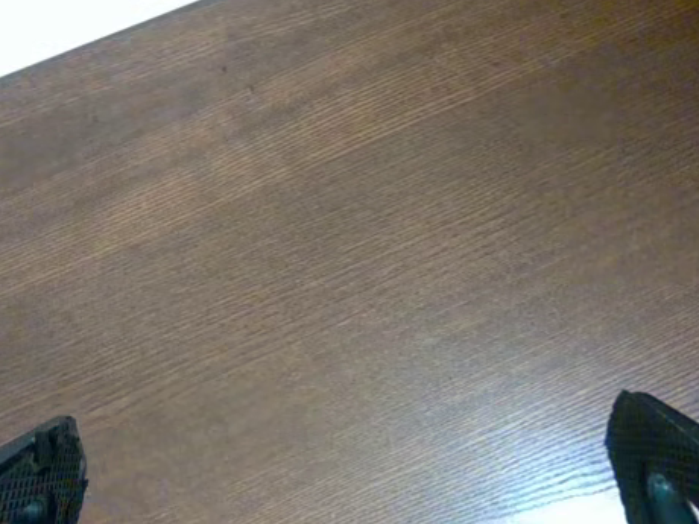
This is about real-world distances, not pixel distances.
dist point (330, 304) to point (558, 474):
181 mm
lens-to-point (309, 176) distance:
337 mm
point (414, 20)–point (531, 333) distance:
236 mm
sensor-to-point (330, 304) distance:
324 mm
